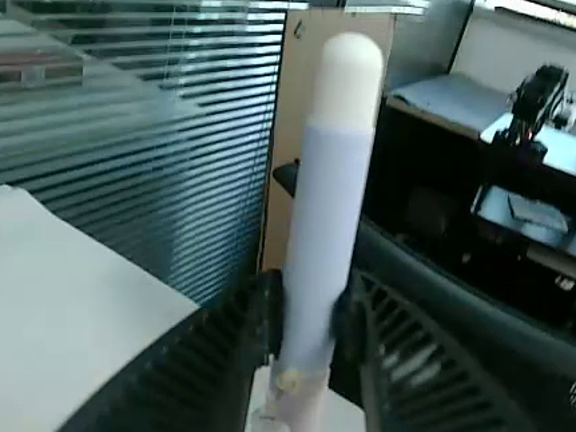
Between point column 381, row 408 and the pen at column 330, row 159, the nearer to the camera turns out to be point column 381, row 408.
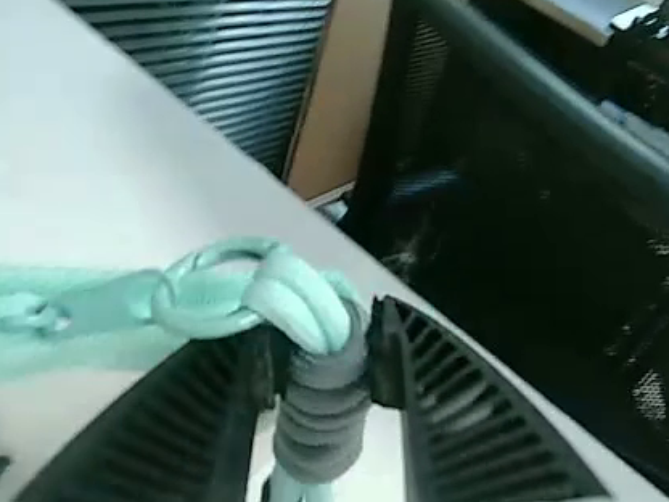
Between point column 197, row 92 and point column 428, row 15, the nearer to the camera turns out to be point column 428, row 15.
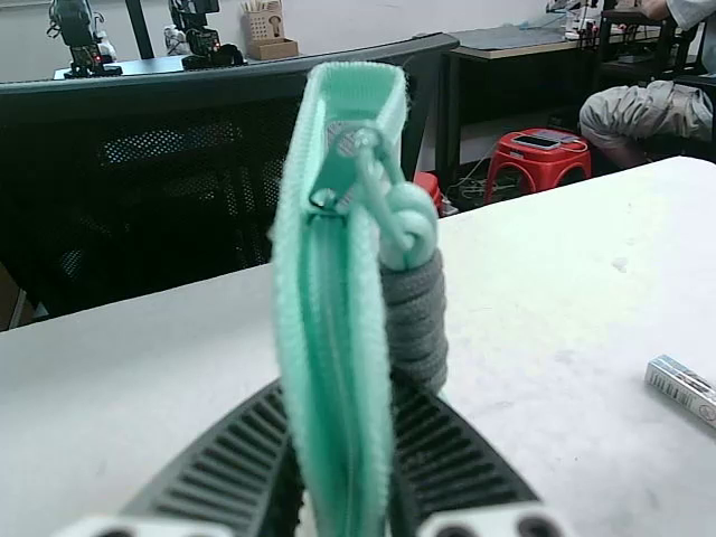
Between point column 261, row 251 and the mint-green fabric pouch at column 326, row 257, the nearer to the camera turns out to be the mint-green fabric pouch at column 326, row 257.
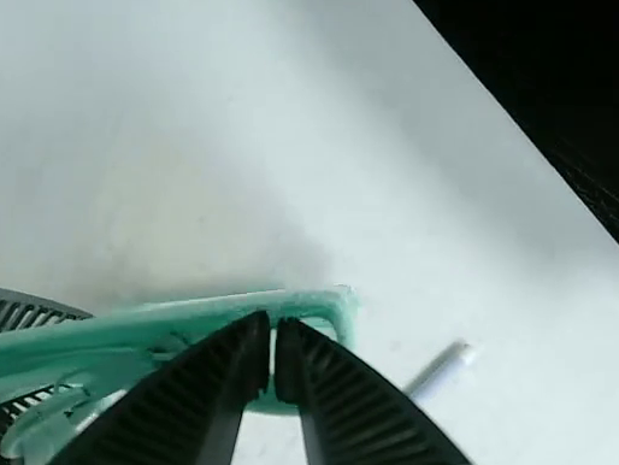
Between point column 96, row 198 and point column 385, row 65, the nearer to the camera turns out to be point column 96, row 198.
